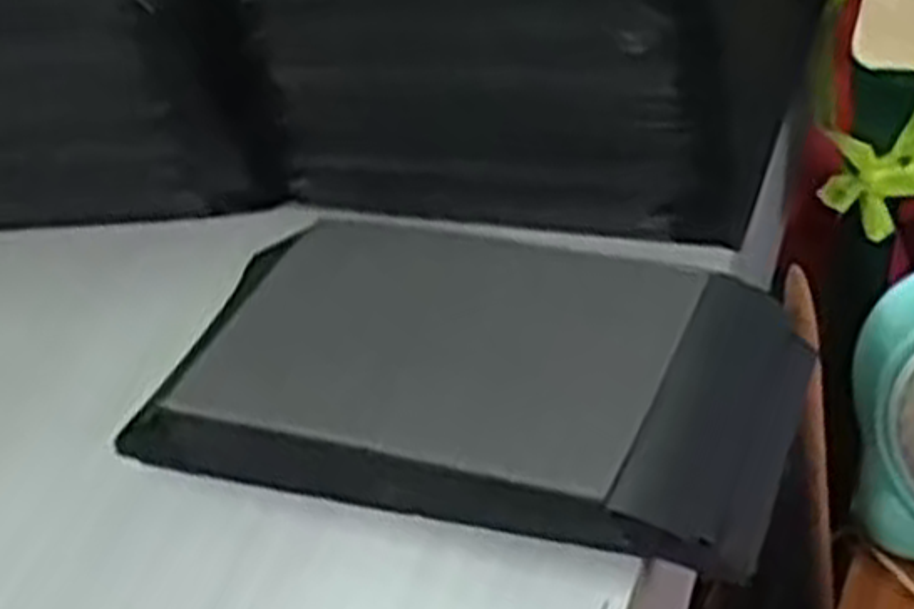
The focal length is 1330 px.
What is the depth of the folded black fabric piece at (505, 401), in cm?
63.0
